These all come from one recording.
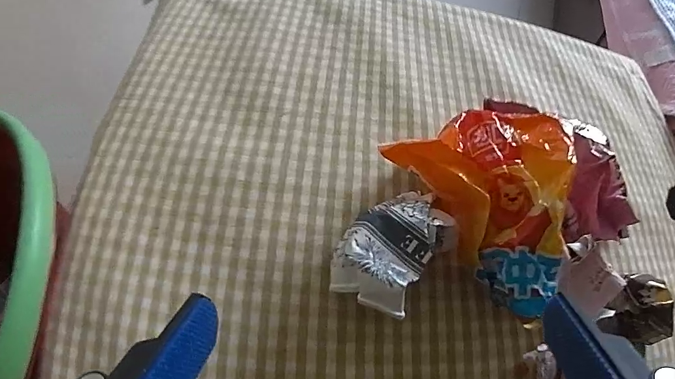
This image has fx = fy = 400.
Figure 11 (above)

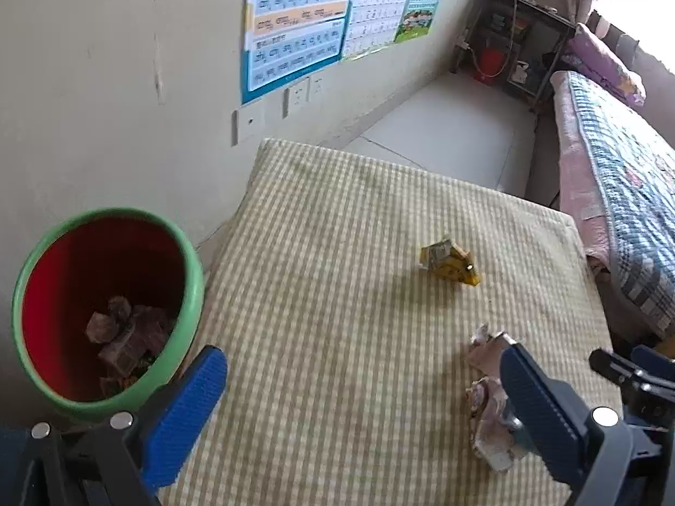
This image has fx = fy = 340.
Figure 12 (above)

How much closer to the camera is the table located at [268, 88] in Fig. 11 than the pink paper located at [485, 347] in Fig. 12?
4.6cm

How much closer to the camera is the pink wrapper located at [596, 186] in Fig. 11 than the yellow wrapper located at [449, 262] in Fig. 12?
14.7cm

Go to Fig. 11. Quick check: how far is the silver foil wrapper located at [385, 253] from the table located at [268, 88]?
about 15.5cm

